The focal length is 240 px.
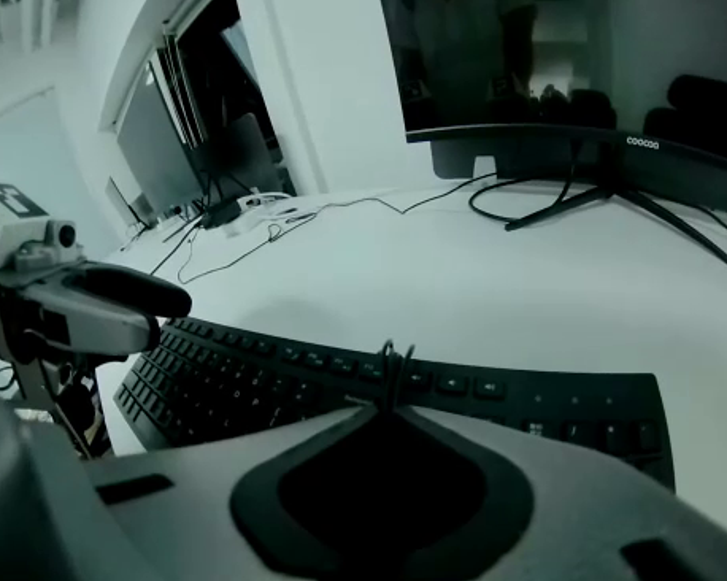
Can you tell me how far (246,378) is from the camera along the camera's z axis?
0.509 ft

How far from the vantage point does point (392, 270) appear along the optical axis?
26.2 cm

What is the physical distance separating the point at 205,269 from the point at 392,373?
44.8 centimetres

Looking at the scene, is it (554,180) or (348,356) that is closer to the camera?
(348,356)

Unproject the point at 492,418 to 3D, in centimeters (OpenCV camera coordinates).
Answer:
(6.5, 6.6, 10.4)

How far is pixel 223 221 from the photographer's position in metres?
0.502

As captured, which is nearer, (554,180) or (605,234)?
(605,234)

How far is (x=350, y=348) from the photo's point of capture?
0.644 feet

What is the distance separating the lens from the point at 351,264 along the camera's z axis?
29.4cm

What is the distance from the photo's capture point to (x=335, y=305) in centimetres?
24.3

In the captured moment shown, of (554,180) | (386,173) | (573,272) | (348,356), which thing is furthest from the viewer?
(386,173)

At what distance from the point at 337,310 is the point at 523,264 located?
0.640 ft

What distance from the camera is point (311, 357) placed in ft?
0.507

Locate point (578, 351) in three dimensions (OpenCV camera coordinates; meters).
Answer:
(0.152, 0.045, 0.129)

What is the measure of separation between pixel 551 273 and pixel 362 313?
0.188 meters

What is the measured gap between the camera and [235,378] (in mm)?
156

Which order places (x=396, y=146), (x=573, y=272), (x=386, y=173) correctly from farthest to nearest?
1. (x=386, y=173)
2. (x=396, y=146)
3. (x=573, y=272)

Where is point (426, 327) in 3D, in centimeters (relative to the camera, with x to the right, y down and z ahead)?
(5.1, 3.1, 19.0)

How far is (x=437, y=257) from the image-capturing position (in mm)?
258

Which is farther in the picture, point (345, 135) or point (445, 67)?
point (345, 135)

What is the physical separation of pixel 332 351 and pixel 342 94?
60.2 cm

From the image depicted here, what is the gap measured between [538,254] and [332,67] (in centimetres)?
59.8

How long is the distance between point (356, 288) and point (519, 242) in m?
0.196
